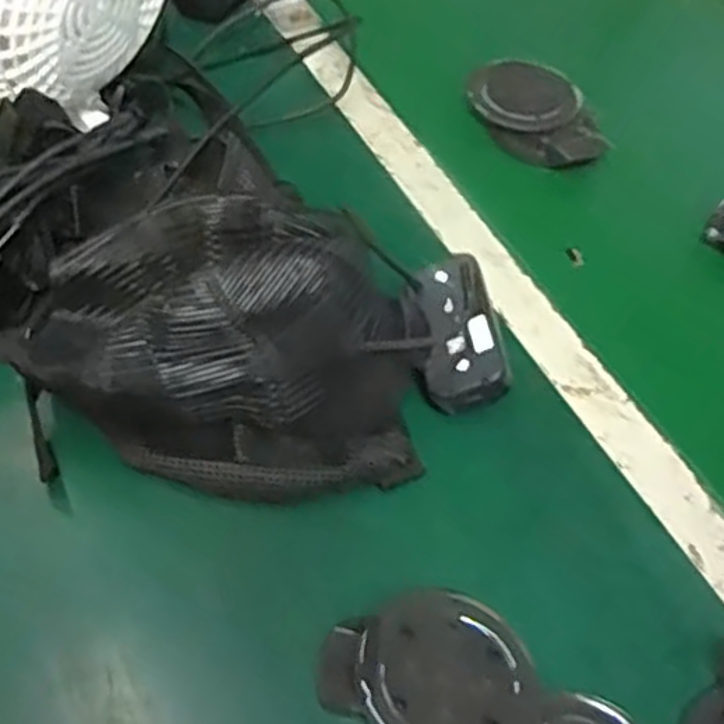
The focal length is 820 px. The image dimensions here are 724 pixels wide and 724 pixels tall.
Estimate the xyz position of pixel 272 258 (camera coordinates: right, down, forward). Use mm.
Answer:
(-49, -55, 450)

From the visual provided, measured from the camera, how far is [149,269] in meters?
0.49

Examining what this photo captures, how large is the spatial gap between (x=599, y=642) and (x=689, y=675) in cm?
4.6

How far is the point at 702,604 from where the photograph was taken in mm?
432

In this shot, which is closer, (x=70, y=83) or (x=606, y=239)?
(x=70, y=83)

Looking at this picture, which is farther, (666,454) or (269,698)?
(666,454)

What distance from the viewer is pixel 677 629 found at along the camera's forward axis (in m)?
0.43

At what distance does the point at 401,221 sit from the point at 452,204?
0.145 ft

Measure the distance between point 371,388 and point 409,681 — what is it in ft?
0.53

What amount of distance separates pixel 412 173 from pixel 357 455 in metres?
0.28

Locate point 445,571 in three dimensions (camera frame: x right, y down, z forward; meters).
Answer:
(0.047, 0.119, 0.458)

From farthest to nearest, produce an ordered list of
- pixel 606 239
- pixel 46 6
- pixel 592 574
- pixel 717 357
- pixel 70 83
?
pixel 606 239, pixel 717 357, pixel 70 83, pixel 46 6, pixel 592 574

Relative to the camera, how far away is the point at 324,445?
469mm

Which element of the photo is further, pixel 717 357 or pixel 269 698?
pixel 717 357

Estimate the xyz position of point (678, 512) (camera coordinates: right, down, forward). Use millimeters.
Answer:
(180, 87, 472)

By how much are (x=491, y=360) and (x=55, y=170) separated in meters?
0.29

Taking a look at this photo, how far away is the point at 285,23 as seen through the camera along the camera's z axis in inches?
29.47

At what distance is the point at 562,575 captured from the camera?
1.498 feet

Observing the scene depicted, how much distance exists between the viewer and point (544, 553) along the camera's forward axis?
464 millimetres

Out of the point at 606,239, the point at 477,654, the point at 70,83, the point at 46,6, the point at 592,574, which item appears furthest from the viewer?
the point at 606,239

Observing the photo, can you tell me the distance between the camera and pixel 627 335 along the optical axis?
3.397 feet

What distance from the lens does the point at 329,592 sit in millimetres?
443

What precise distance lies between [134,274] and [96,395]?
0.334ft
